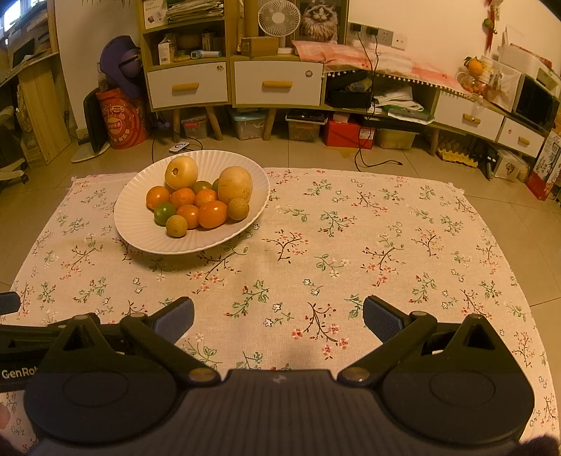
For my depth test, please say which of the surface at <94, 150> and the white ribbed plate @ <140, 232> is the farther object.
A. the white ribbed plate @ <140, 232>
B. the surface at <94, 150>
B

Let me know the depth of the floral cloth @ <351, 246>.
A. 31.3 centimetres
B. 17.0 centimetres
A

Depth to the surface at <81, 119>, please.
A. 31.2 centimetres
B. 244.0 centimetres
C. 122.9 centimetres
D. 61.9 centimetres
C

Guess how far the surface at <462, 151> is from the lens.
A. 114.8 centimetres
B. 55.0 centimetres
A

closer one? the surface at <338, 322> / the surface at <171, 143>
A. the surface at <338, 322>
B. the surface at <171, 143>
A

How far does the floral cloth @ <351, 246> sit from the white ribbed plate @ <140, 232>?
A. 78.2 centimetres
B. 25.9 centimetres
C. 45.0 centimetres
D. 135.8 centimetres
B

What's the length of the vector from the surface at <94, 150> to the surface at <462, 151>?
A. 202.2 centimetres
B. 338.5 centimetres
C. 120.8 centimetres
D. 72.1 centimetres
A

